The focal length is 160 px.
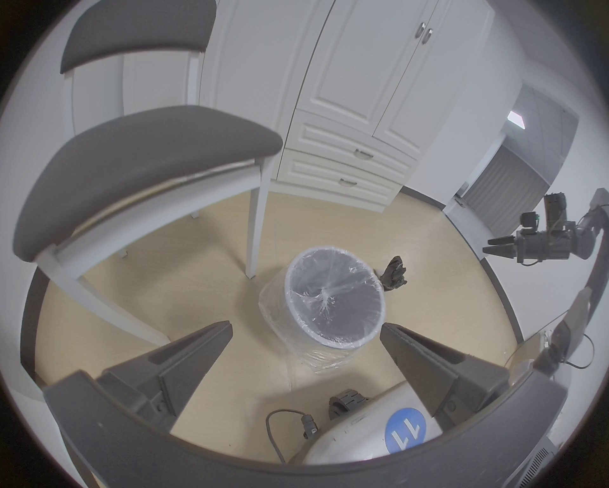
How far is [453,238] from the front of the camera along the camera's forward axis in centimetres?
146.0

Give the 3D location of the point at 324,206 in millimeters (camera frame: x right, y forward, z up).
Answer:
(125, 963, 231)

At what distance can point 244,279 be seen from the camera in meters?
0.525

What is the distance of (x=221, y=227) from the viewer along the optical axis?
0.633m

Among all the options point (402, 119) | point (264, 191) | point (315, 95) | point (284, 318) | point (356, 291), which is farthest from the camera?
point (402, 119)

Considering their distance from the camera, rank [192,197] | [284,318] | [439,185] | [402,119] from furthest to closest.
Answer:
[439,185], [402,119], [284,318], [192,197]

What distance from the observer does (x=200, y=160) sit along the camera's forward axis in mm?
145

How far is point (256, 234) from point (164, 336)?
36.3cm

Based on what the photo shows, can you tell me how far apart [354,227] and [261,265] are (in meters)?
0.582

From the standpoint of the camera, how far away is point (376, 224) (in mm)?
1026

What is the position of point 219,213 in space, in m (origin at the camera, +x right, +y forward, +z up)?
(-0.378, 0.677, 0.138)

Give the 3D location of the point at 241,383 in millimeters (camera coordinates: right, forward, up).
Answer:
(-160, 330, -358)

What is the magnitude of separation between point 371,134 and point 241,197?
733 millimetres

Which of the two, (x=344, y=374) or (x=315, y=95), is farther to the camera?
(x=315, y=95)

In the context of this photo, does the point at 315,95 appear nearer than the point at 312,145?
Yes

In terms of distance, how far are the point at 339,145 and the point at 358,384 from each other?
38.23 inches

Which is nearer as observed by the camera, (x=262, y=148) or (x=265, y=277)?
(x=262, y=148)

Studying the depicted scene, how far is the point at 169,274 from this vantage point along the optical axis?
1.447 ft

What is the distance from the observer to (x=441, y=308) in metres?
0.714

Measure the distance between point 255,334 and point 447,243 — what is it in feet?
5.900

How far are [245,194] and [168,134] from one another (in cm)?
69.0

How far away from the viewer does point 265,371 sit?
1.209ft

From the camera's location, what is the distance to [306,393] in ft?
1.166
